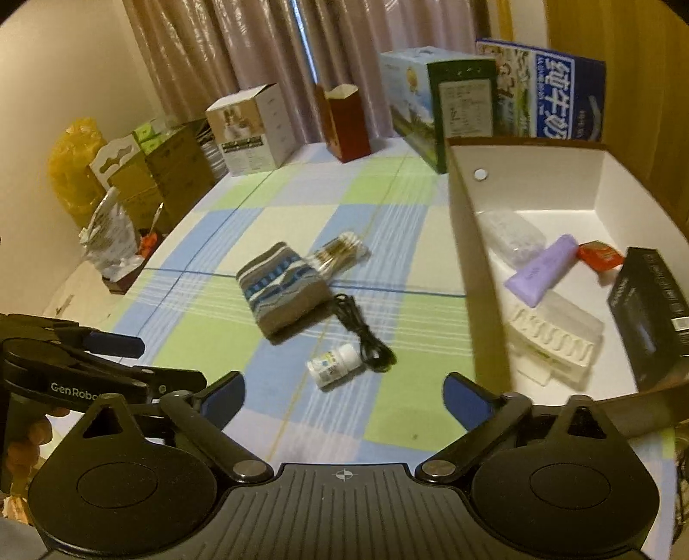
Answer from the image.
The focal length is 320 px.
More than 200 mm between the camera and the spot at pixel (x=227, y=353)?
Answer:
yes
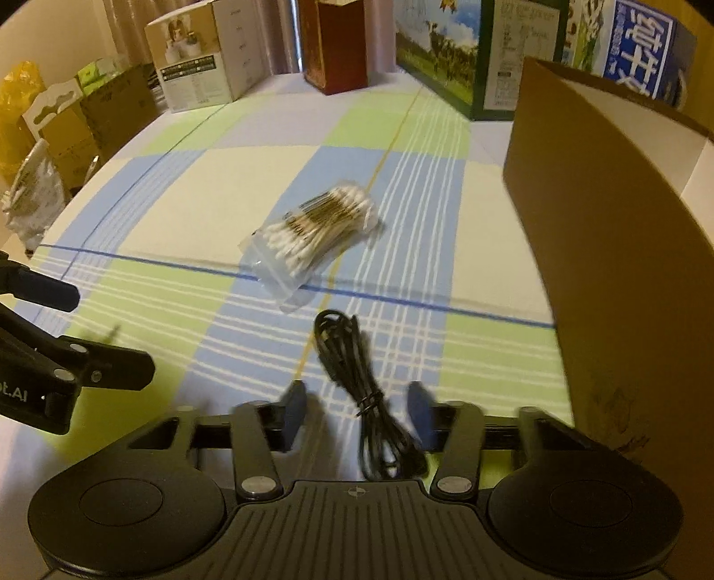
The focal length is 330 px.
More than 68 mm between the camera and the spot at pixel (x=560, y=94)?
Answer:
yes
